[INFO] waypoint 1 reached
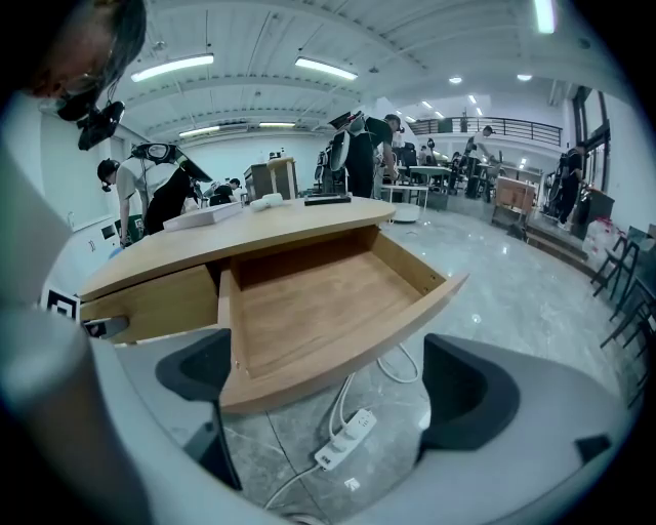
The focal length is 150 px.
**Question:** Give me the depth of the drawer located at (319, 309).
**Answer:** 25.6 cm

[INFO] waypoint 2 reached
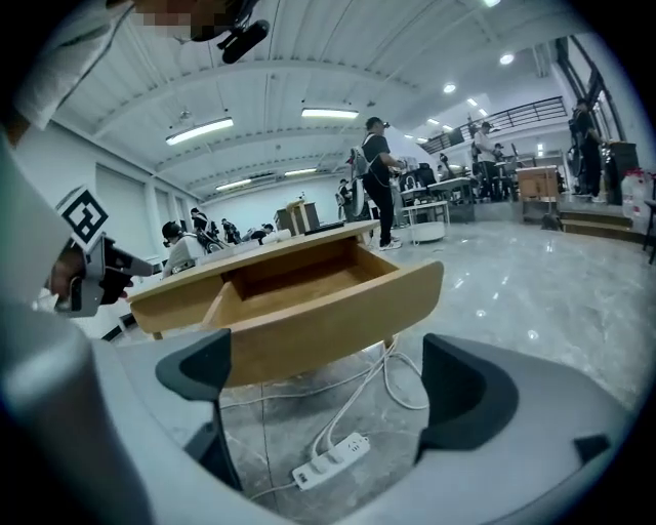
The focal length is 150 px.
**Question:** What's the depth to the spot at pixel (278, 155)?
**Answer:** 405.1 cm

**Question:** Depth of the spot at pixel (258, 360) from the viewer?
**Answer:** 17.1 cm

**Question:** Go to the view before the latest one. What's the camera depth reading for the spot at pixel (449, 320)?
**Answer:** 53.3 cm

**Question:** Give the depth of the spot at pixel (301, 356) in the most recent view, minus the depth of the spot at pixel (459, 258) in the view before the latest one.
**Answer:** -77.0 cm

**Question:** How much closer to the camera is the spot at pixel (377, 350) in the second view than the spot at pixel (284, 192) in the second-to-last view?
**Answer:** 104.5 cm

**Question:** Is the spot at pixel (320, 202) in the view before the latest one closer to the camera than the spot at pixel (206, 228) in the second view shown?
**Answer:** yep

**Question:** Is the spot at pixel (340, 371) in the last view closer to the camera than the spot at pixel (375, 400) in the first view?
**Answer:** nope

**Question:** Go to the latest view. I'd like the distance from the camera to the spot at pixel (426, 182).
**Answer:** 299.0 cm

